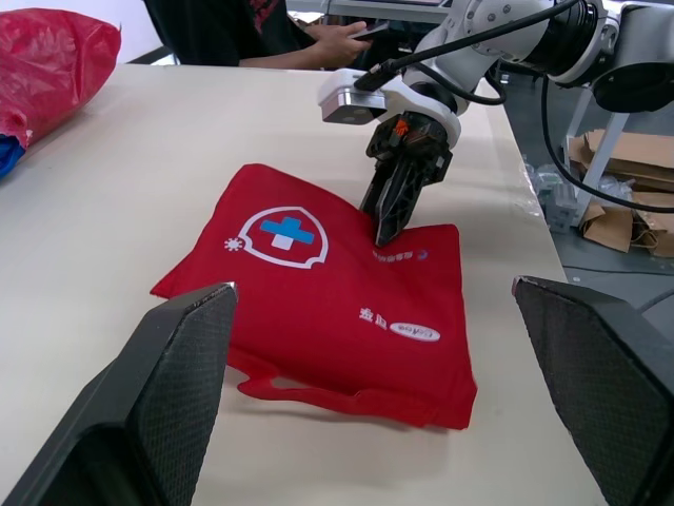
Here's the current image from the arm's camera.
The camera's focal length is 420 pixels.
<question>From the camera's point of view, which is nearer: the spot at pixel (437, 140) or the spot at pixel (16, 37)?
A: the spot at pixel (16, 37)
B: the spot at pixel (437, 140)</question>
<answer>B</answer>
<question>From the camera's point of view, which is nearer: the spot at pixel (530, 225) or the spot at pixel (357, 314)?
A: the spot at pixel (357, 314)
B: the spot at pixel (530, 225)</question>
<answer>A</answer>
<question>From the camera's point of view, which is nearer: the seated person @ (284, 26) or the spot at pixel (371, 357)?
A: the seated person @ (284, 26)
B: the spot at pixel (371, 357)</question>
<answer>B</answer>
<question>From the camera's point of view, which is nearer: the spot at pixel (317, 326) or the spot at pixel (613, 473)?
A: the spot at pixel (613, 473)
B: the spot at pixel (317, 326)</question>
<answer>A</answer>
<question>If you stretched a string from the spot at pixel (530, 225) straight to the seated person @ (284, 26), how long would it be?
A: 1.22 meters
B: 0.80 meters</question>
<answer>B</answer>
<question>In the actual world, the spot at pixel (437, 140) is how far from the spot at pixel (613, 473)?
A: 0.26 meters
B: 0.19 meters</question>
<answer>A</answer>
